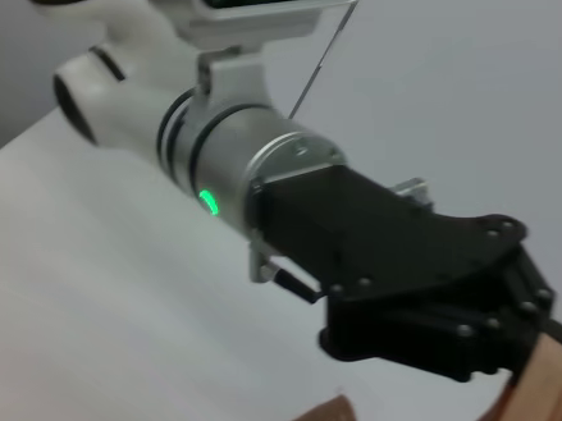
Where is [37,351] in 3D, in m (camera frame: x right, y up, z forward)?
(-0.149, -0.086, 0.492)

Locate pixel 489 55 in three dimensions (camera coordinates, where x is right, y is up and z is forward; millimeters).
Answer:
(195, 145, 712)

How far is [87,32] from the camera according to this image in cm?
79.0

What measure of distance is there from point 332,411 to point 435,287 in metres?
0.056

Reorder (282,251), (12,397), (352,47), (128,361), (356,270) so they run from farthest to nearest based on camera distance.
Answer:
(352,47) > (128,361) > (12,397) > (282,251) > (356,270)

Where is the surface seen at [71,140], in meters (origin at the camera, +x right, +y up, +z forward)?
(-0.181, 0.061, 0.682)

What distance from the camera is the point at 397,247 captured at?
11.00 inches

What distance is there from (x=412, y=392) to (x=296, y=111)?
0.306 m

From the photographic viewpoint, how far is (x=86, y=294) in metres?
0.546

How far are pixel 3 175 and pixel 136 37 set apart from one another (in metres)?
0.216

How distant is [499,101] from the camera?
28.73 inches

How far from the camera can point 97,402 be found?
482 mm

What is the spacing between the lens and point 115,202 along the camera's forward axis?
25.30 inches

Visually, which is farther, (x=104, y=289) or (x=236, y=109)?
(x=104, y=289)

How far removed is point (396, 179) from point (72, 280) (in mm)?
362

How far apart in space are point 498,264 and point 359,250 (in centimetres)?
4.9

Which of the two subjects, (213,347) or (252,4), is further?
(213,347)

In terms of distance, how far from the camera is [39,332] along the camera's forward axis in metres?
0.504

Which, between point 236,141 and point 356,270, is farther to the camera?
point 236,141

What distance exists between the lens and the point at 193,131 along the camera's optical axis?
37.1 cm

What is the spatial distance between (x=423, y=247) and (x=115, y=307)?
0.323 meters

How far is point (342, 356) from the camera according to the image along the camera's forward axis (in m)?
0.270

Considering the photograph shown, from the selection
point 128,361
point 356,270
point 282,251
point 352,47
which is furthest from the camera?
point 352,47
